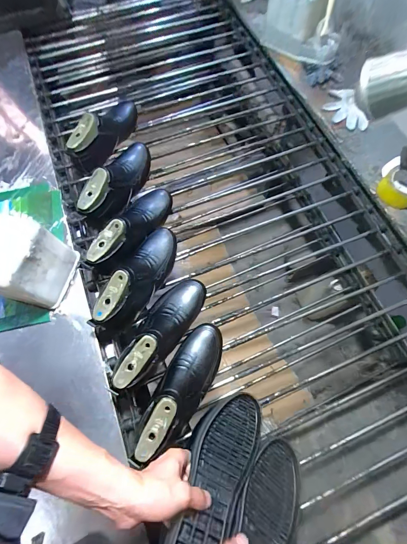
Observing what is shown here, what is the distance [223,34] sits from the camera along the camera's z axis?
93.8 cm

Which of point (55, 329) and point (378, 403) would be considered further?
point (378, 403)

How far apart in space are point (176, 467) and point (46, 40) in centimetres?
131.4

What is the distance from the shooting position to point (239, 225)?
1259 millimetres

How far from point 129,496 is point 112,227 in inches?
19.25

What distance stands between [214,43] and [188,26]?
0.379 feet

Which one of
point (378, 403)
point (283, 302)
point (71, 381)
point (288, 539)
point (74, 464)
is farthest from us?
point (283, 302)

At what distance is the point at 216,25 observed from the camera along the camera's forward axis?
94.4cm

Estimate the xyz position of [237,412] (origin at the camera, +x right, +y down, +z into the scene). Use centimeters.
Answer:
(6.6, 27.3, 51.5)

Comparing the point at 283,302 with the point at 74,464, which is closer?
the point at 74,464

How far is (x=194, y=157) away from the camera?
1.20m

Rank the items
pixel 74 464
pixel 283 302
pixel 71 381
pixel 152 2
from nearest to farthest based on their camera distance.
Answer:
pixel 74 464 → pixel 71 381 → pixel 152 2 → pixel 283 302

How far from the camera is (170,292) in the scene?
2.039 feet

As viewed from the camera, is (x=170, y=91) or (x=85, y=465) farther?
(x=170, y=91)

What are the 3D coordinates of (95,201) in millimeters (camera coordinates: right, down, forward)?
(-266, -172, 655)

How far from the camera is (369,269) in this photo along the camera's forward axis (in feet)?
3.56

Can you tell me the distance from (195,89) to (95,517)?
4.445 feet

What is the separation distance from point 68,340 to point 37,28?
1.07 metres

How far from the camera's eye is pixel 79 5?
1071 millimetres

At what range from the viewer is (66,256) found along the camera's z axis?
60.0cm

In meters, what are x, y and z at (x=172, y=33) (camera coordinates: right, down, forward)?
(-0.111, -0.859, 0.962)

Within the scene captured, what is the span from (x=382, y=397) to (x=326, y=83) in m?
0.97

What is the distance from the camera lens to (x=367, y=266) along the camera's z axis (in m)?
1.08
